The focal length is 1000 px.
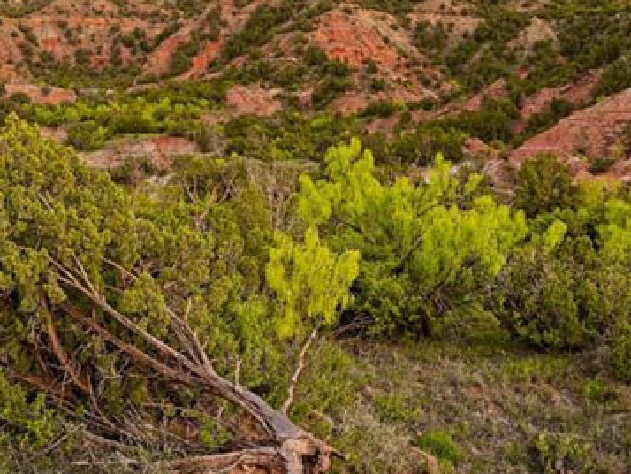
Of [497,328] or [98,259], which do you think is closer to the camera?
[98,259]

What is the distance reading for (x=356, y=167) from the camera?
21.9 meters

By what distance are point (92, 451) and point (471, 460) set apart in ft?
18.5

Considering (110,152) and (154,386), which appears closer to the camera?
(154,386)

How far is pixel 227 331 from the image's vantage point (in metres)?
14.2

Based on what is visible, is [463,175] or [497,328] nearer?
[497,328]

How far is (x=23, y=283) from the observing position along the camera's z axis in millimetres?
12087

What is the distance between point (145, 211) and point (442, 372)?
6.40 meters

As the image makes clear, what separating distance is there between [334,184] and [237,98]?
46724 mm

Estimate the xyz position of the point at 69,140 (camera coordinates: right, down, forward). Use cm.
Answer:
(-1171, -465, 4856)

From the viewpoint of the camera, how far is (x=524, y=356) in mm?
19871

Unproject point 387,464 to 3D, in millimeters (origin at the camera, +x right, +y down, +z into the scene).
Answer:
(946, 2906, 13219)

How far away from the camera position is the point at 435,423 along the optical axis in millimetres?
15992

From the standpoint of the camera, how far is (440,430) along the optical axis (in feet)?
51.2

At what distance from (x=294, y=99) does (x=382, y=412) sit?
5388cm

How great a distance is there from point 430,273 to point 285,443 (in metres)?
8.49

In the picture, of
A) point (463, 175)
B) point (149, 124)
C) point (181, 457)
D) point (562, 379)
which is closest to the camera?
point (181, 457)

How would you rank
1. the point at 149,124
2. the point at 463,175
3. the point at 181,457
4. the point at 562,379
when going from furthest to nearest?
the point at 149,124, the point at 463,175, the point at 562,379, the point at 181,457

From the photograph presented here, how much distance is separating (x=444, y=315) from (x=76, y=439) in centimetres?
1000

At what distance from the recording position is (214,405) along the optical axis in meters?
13.5

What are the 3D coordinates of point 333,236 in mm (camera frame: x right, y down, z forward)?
(391, -31, 21760)

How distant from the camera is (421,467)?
13.5m

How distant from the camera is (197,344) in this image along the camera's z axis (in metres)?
12.9
